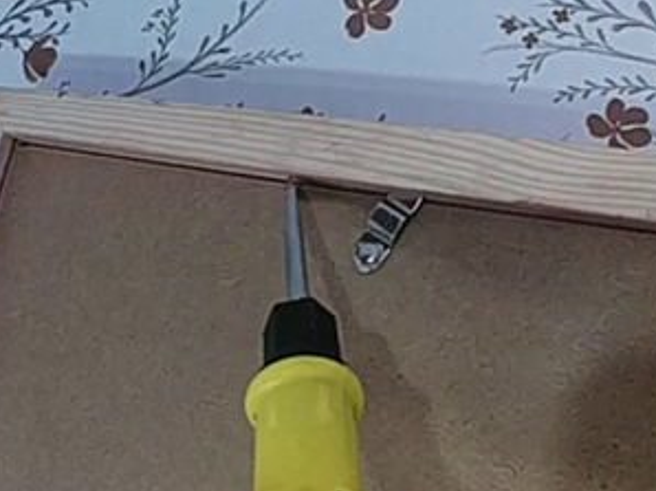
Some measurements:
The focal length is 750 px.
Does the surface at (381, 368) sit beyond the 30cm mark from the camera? No
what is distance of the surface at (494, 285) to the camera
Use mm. 156mm, roughly.
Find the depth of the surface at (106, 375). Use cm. 18.6cm, roughly.
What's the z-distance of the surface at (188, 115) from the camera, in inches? Maybe 7.6in.
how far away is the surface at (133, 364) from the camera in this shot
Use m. Approximately 0.184m.
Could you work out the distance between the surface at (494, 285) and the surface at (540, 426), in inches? About 1.2in apart.
